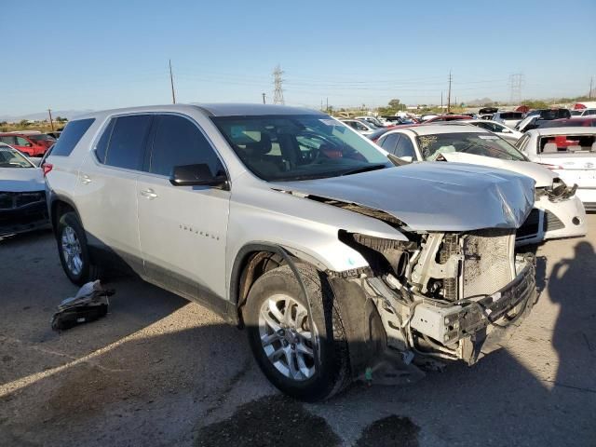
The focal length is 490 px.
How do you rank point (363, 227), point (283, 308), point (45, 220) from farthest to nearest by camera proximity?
1. point (45, 220)
2. point (283, 308)
3. point (363, 227)

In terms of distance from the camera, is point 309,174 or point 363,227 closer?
point 363,227

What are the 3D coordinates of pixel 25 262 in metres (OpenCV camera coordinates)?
(-3.89, 0.55, 6.98)

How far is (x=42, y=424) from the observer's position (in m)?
3.08

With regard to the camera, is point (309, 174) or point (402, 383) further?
point (309, 174)

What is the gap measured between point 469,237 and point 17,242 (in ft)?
25.8

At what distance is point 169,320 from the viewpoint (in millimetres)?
4629

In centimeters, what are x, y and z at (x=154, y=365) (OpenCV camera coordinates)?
(-112, 110, 379)

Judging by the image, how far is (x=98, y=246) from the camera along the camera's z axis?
16.5 ft

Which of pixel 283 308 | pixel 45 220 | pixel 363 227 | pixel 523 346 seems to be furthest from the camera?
pixel 45 220

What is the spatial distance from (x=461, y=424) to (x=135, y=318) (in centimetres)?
314

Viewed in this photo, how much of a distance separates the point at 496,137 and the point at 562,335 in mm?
4604

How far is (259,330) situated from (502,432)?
161 cm

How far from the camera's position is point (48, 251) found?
7543 mm

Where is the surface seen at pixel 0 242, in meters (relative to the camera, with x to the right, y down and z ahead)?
(-5.12, 0.33, 8.41)

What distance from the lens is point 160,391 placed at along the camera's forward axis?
342 cm

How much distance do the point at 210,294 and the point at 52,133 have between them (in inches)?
1147

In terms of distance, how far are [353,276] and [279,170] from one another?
1169 millimetres

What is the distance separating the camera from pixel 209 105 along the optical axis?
165 inches

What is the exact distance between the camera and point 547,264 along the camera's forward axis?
5801 mm

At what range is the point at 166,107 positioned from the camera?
432cm

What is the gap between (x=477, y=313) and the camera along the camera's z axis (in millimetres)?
2787

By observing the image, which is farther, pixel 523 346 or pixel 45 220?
pixel 45 220
